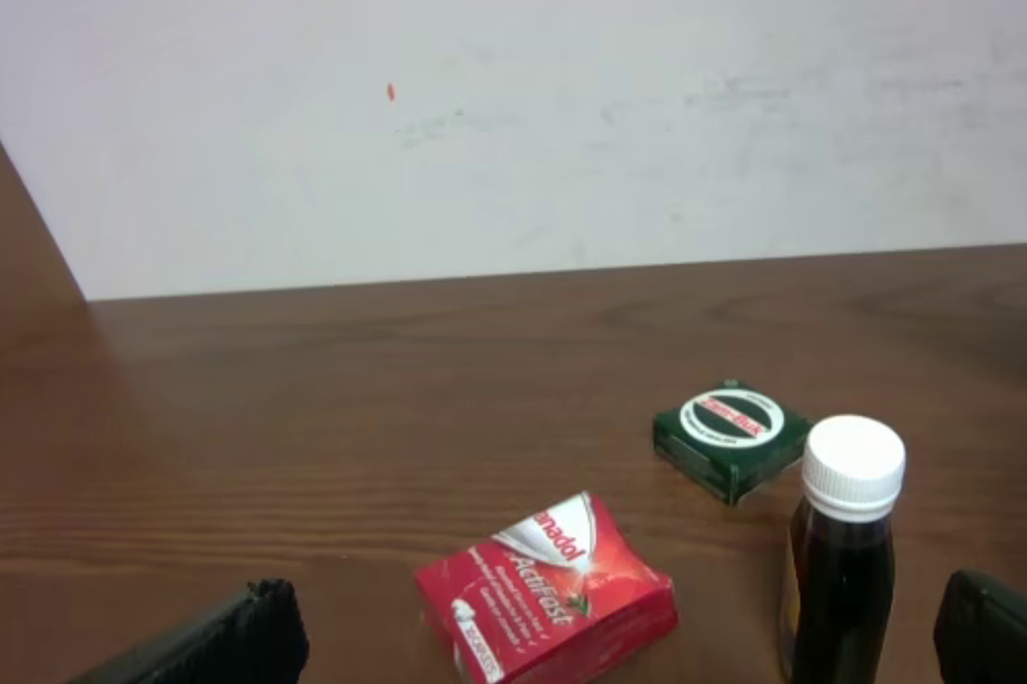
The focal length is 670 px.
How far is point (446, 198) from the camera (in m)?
0.61
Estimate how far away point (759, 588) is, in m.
0.30
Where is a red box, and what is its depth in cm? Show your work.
Position in the image: (545, 598)
Opposite edges: (454, 655), (638, 561)
Apparent size = √((638 - 454)² + (655 - 561)²) = 207 px
Actual size ≈ 8.0 cm
Depth = focal length · actual size / apparent size = 670 · 8.0 / 207 = 25.9 cm
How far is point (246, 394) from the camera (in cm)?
49.2
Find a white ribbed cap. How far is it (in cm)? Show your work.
Position in the image: (856, 450)
Opposite edges: (842, 520), (863, 417)
Apparent size = √((863 - 842)² + (520 - 417)²) = 105 px
Actual size ≈ 3.4 cm
Depth = focal length · actual size / apparent size = 670 · 3.4 / 105 = 21.7 cm
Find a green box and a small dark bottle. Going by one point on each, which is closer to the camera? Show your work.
Green box: at (729, 435), depth ≈ 35.7 cm
Small dark bottle: at (838, 579), depth ≈ 21.7 cm
Compare the depths: 21.7 < 35.7
Answer: small dark bottle
